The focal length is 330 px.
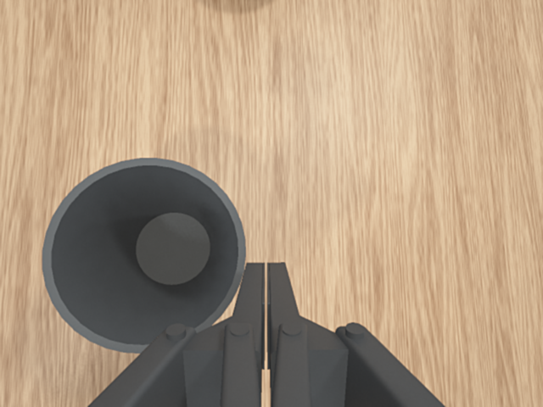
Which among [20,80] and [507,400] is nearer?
[20,80]

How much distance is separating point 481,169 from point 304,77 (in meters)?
0.156

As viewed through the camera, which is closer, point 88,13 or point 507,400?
point 88,13

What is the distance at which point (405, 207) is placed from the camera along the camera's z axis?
242mm

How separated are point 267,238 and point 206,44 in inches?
5.55

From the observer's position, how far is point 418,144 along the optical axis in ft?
0.820

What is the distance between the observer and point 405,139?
248 mm

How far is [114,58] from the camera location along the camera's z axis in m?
0.215

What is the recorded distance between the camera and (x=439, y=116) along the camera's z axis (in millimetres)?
256

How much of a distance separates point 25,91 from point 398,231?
0.262 metres

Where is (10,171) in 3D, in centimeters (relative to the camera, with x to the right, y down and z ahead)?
(-15.6, -1.9, 19.6)

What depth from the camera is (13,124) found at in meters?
0.200

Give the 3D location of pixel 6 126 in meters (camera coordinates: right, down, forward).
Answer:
(-0.160, -0.046, 0.199)

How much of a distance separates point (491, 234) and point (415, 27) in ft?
0.568

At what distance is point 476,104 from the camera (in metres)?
0.264

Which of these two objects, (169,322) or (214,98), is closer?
(169,322)

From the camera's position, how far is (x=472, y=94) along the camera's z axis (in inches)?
10.41

